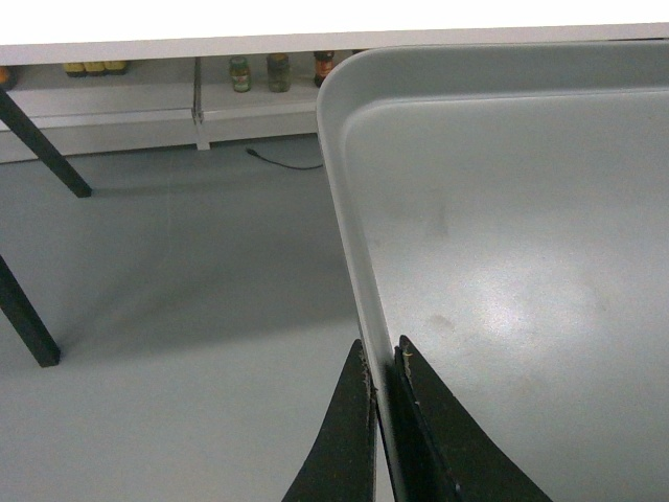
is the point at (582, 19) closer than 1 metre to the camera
Yes.
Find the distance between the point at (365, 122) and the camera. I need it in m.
I'd say 0.145 metres.
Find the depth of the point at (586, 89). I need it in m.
It's about 0.168 metres away.
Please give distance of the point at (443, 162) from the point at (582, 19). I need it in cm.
My estimate is 55.1 centimetres.
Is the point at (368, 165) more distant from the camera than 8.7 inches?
No.
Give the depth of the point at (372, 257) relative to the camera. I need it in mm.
Approximately 116 millimetres.
